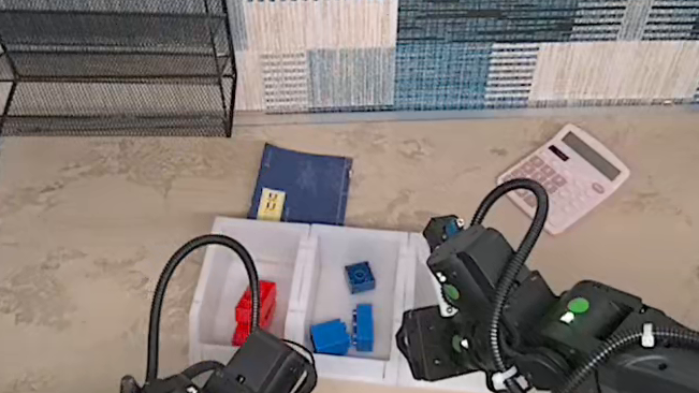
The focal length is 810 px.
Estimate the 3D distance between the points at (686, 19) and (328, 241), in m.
0.608
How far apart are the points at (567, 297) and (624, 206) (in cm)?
54.7
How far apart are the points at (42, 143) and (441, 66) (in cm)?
60.6
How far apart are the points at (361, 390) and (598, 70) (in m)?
0.616
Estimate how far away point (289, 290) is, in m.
0.950
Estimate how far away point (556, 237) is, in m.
1.080
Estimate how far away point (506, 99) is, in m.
1.257
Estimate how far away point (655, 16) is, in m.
1.141
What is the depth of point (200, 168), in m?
1.172
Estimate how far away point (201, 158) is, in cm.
118.2
